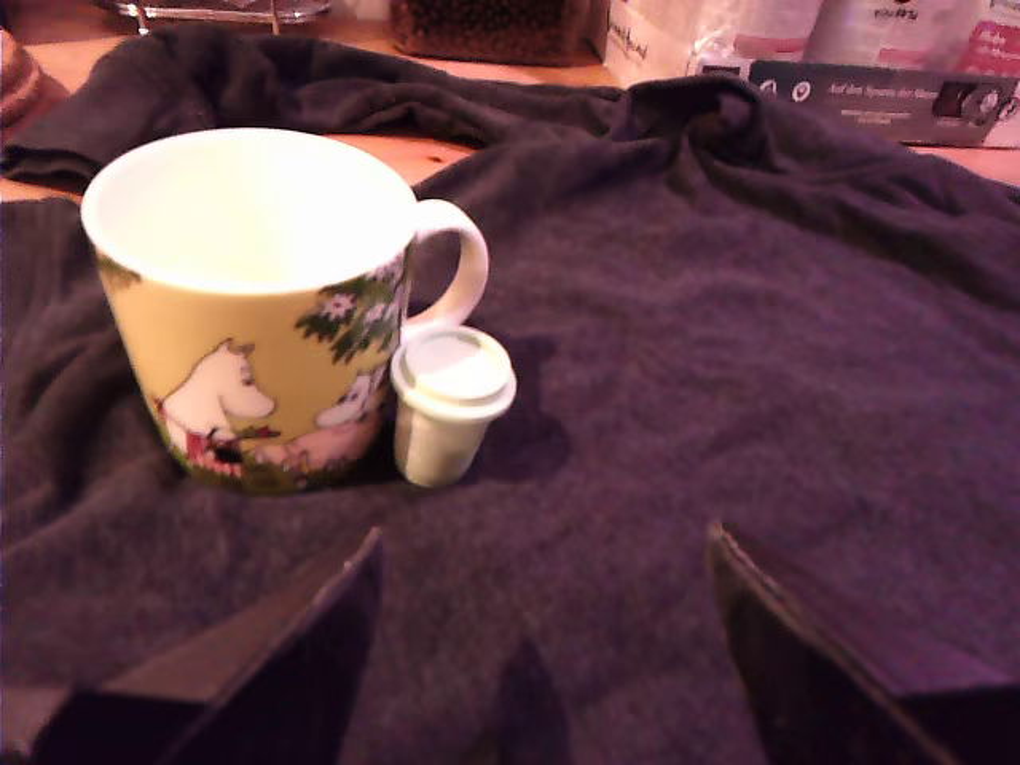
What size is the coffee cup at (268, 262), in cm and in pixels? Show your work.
Physical size ≈ 9.8 cm
Opposite edges: (153, 417), (355, 148)
Apparent size = √((355 − 153)² + (417 − 148)²) = 336 px
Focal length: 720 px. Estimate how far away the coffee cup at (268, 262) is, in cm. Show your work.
Distance = focal length × physical size / apparent size = 720 × 9.8 / 336 = 21.0 cm
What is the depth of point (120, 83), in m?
0.346
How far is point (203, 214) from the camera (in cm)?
21.3
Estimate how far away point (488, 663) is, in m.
0.181
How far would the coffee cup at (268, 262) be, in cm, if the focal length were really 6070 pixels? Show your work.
Distance = focal length × physical size / apparent size = 6070 × 9.8 / 336 = 177.0 cm
